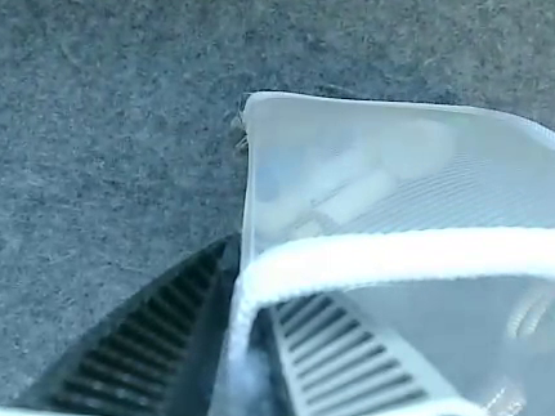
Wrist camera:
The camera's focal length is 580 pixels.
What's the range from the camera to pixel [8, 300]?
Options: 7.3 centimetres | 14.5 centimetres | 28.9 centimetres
28.9 centimetres
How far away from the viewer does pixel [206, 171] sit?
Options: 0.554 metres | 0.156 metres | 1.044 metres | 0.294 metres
0.294 metres
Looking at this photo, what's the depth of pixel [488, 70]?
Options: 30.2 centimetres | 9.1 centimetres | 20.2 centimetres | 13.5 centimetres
30.2 centimetres
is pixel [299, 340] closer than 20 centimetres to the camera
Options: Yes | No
Yes
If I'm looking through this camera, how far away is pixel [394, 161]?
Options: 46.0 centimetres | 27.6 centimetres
27.6 centimetres
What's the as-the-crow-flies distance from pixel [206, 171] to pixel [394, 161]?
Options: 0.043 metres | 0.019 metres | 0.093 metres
0.093 metres
